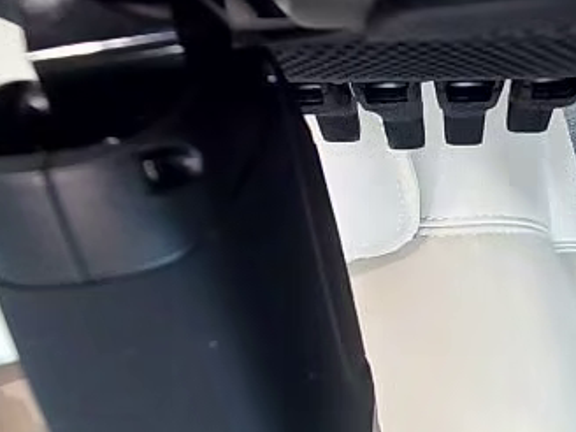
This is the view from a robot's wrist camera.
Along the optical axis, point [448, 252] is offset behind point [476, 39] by 21 centimeters.
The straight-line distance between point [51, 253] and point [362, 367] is 5 centimeters.
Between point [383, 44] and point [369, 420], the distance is 5 centimeters.
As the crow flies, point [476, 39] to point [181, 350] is 5 centimeters.
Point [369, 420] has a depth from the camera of 8 centimeters.
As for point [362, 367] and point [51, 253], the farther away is point [362, 367].
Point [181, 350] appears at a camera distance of 5 centimeters.
